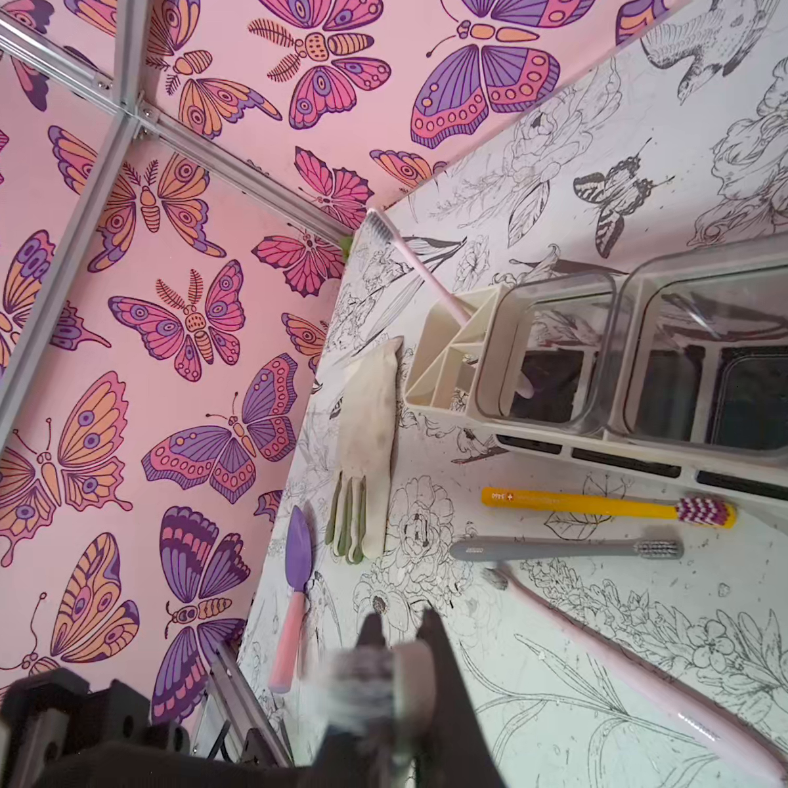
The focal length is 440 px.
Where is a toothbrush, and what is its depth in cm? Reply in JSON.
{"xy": [693, 510], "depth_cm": 23.7}
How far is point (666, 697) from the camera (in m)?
0.234
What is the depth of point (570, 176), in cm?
41.4
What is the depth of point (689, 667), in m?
0.231
